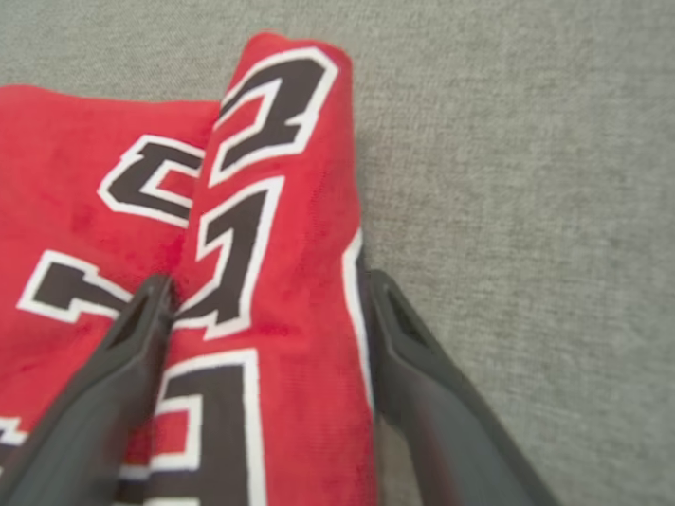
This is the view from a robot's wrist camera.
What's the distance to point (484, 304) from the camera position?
0.096 metres.
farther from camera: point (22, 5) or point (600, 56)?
Point (22, 5).
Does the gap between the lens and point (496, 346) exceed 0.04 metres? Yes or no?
Yes.
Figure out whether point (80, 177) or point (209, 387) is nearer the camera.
Point (209, 387).
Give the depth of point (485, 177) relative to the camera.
0.108 metres.
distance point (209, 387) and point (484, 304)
0.054 metres.
